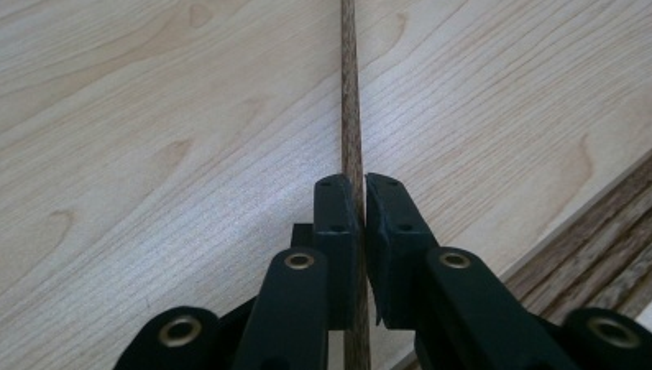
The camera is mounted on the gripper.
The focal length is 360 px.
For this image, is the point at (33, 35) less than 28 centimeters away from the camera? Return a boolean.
True
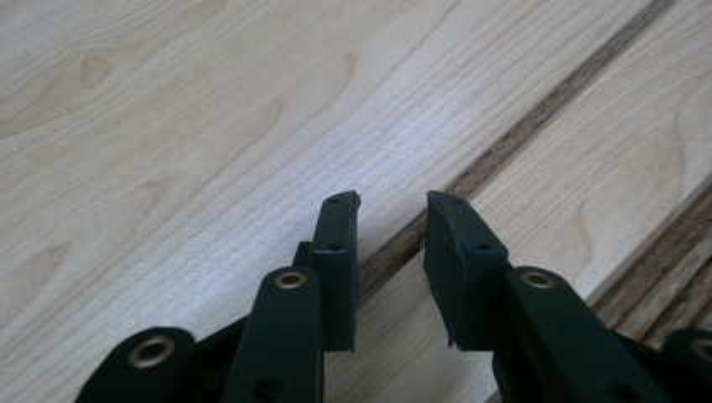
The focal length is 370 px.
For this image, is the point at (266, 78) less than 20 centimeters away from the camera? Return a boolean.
True
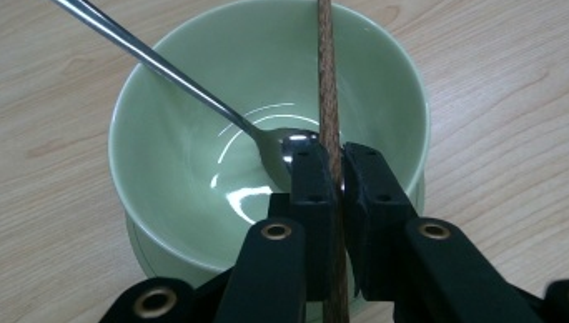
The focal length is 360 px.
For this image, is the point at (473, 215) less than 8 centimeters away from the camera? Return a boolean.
False
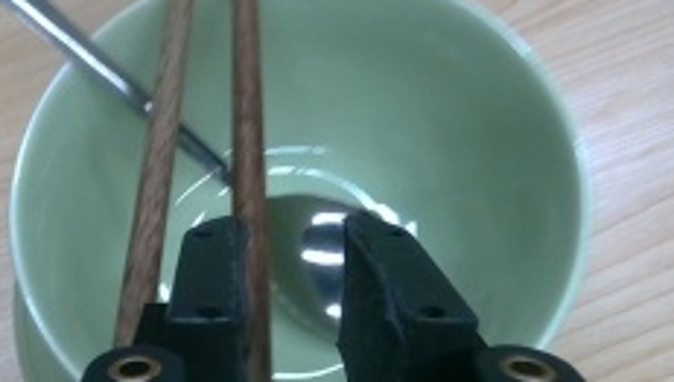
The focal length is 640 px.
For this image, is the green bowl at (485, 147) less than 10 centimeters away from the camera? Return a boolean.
False
